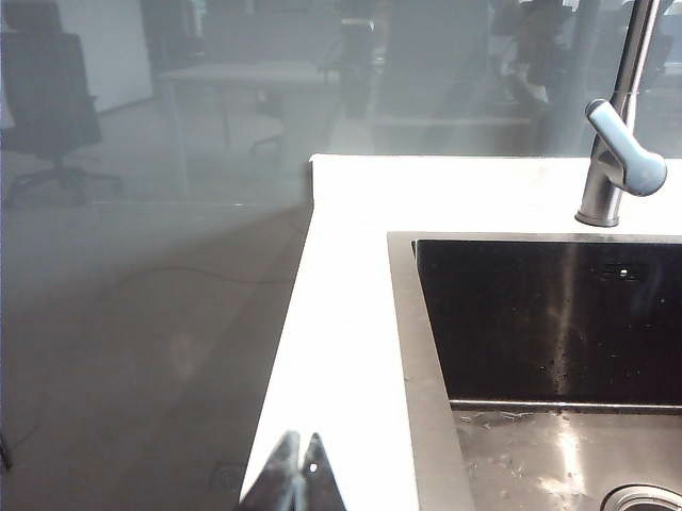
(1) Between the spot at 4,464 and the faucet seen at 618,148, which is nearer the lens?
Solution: the faucet seen at 618,148
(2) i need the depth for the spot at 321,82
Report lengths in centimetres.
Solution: roughly 59.2 centimeters
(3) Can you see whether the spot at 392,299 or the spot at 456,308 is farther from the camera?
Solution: the spot at 456,308
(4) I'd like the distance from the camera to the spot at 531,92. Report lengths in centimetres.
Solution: roughly 59.2 centimeters
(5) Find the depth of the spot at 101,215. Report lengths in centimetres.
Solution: roughly 66.2 centimeters
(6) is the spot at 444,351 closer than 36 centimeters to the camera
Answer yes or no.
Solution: no
